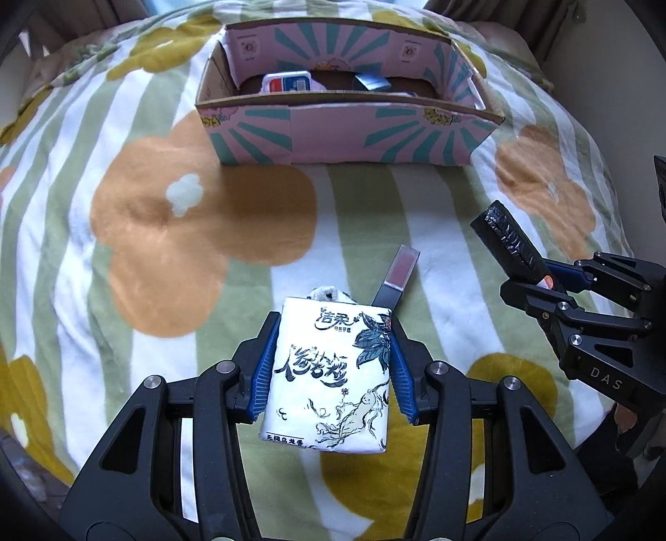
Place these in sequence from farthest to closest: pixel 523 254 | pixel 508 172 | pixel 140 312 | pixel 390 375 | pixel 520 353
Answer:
1. pixel 508 172
2. pixel 520 353
3. pixel 140 312
4. pixel 523 254
5. pixel 390 375

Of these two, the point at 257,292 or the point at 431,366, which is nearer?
the point at 431,366

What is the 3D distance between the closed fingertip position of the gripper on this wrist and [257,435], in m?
0.117

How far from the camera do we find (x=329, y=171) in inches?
10.59

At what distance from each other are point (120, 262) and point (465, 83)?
1.504ft

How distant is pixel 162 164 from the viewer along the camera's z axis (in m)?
0.240

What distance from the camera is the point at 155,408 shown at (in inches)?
2.05

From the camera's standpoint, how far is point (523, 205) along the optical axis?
0.307 meters

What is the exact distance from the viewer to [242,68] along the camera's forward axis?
0.871ft

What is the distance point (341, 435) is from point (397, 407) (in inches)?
4.85

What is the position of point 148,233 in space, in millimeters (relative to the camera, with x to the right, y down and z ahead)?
(-193, -23, 217)

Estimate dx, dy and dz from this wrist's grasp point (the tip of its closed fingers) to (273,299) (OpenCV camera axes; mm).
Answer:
(-52, 3, 85)

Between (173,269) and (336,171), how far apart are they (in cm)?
19.6

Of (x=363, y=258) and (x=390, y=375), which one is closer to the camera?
(x=390, y=375)

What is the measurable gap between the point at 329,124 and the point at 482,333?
0.828 feet

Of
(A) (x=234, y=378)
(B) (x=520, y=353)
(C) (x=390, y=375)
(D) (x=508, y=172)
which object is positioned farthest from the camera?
(D) (x=508, y=172)

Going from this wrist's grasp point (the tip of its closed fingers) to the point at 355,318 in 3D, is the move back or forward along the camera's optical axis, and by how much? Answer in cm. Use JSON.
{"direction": "back", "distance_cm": 2.8}

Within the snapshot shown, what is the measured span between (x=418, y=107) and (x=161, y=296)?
0.290 m

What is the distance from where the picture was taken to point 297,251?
0.237 meters

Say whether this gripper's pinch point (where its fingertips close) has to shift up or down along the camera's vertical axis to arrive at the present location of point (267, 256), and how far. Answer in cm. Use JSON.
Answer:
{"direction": "up", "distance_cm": 3.4}

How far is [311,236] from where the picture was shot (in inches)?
9.57

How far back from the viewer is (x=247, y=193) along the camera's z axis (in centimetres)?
24.9

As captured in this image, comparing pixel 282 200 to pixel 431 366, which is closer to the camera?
pixel 431 366

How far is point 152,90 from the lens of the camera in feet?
0.856

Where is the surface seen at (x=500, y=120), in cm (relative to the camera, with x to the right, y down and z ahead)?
(18.6, -15.1, 21.3)

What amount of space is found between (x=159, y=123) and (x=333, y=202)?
27.0cm

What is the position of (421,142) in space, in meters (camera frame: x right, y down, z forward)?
(0.096, -0.125, 0.252)
